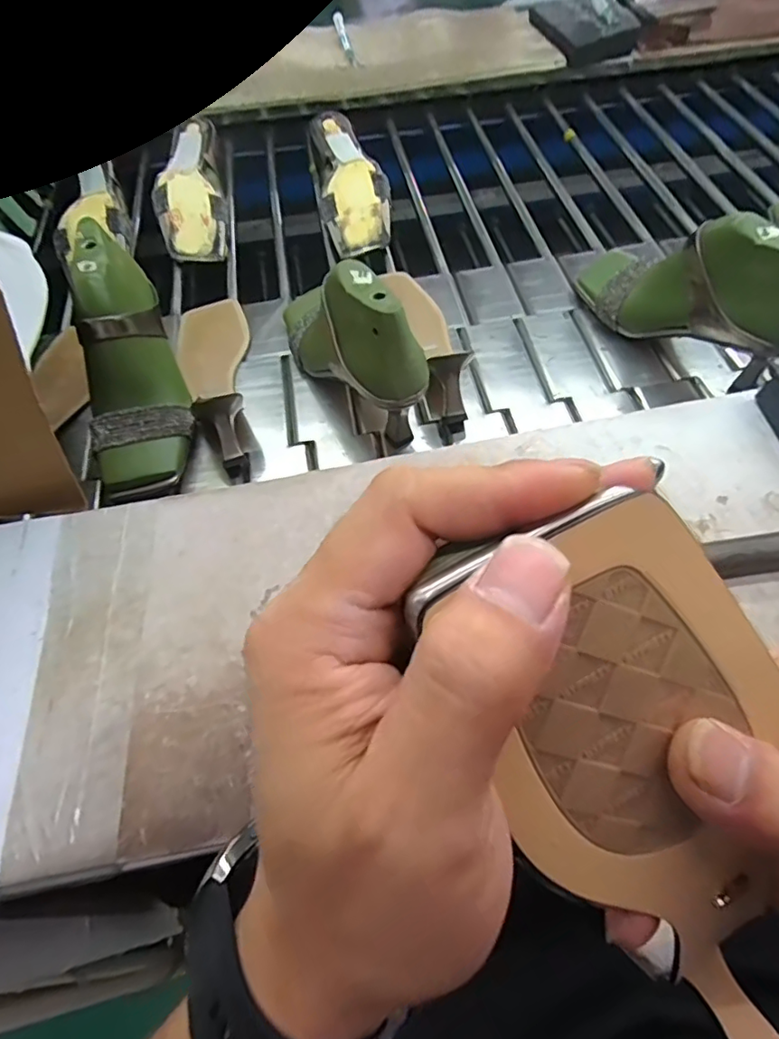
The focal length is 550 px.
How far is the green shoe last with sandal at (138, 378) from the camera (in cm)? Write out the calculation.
Endpoints: (91, 219), (131, 502)
True size ≈ 25.9 cm
Size in pixels = √((131 - 91)² + (502 - 219)²) = 286 px
Distance from the camera = focal length × true size / size in pixels = 550 × 25.9 / 286 = 49.8 cm
